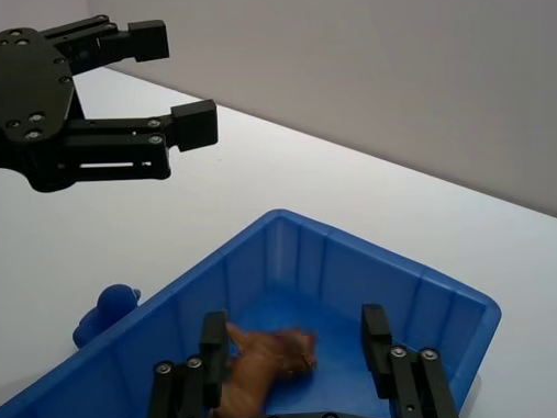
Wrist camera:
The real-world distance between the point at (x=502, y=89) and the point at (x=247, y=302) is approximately 349mm.
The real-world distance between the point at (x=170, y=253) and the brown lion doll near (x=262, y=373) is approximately 183mm.
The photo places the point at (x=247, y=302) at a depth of 346mm.
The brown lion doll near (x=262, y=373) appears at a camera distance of 275mm.
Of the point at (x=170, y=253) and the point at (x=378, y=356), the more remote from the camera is the point at (x=170, y=253).
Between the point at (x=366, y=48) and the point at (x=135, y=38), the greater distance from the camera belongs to the point at (x=366, y=48).
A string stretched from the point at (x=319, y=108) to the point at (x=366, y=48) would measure 109mm.
